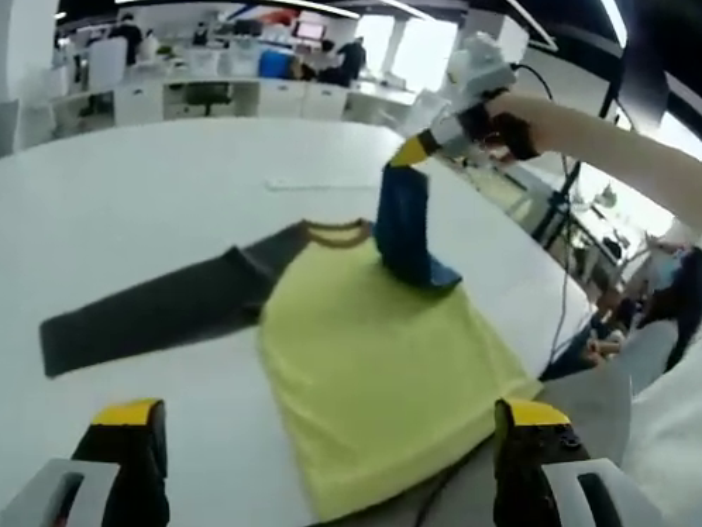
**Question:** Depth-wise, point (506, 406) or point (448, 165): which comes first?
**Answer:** Point (506, 406)

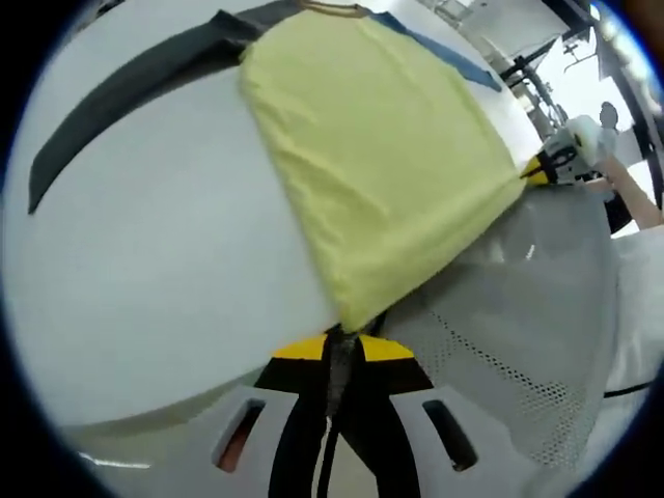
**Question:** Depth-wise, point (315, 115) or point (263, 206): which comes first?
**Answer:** Point (263, 206)

